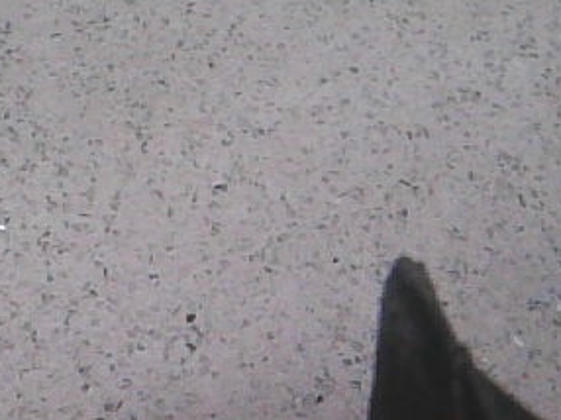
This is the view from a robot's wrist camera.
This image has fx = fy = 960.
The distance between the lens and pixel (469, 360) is 0.101 m.
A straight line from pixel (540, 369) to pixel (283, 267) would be 0.073 m long.
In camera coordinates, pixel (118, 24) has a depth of 0.302 m.
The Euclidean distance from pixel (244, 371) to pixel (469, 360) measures 0.159 m.
